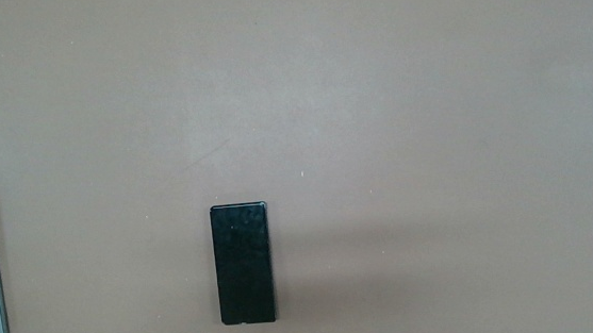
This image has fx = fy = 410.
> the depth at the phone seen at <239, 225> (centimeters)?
Roughly 52.4 cm from the viewpoint.
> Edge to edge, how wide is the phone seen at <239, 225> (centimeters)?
Best guess: 7.1 cm.
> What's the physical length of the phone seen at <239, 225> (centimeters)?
I'd put the phone seen at <239, 225> at 15.5 cm.
